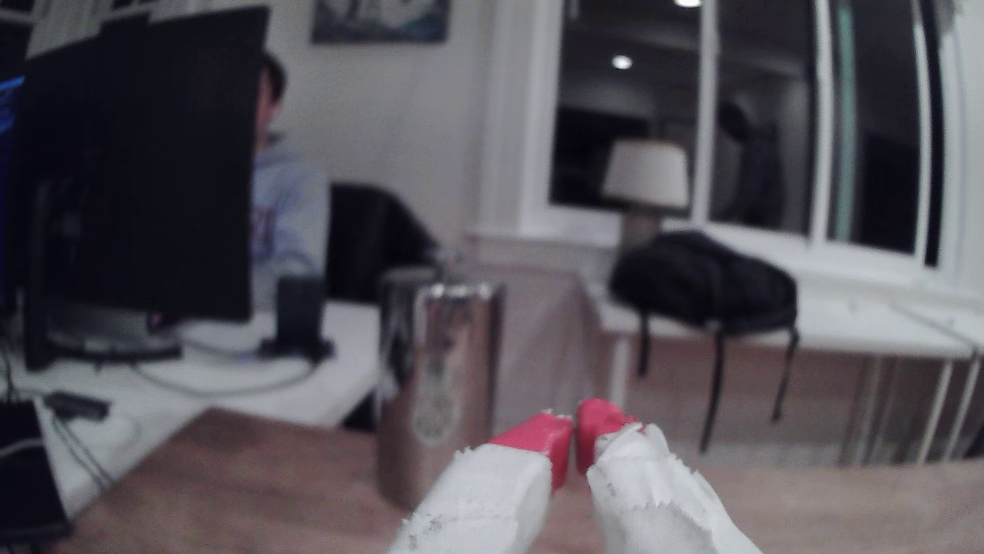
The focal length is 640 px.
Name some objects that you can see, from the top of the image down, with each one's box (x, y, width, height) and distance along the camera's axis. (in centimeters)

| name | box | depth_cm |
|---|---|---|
| black computer monitor | [11, 8, 258, 312] | 56.5 |
| table lamp | [603, 140, 86, 111] | 132.9 |
| black office chair | [325, 183, 114, 249] | 150.4 |
| shiny metal canister | [376, 268, 128, 241] | 41.5 |
| white desk | [14, 303, 365, 213] | 52.5 |
| small black box | [44, 391, 66, 30] | 48.5 |

